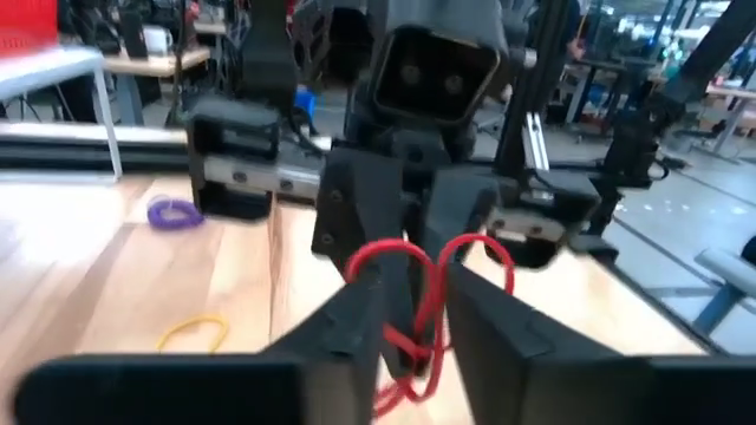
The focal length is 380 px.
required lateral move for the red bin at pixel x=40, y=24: Left
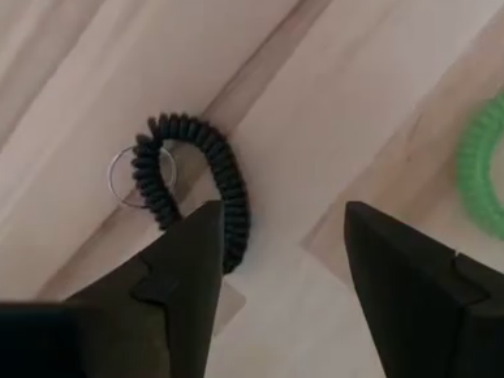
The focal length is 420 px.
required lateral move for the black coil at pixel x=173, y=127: Left
